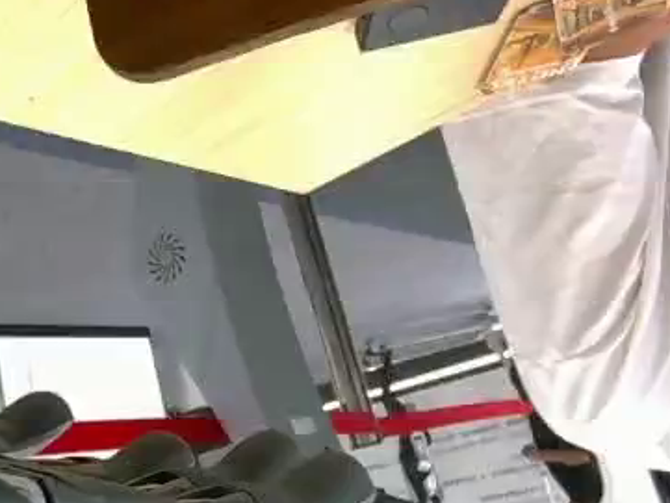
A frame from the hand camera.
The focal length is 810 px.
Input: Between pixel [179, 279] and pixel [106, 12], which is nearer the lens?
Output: pixel [106, 12]
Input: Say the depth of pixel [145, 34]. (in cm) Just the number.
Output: 13.0
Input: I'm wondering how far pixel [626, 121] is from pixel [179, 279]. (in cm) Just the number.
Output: 92.1
